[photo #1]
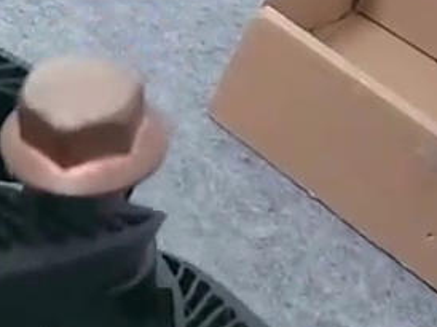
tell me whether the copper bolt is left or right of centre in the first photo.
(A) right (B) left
B
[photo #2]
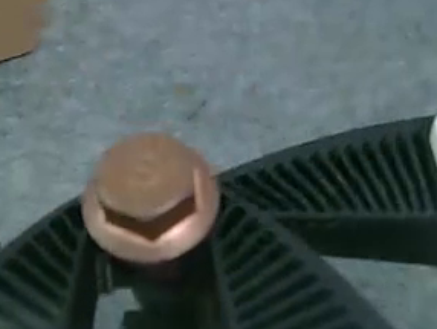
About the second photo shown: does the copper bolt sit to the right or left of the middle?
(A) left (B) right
A
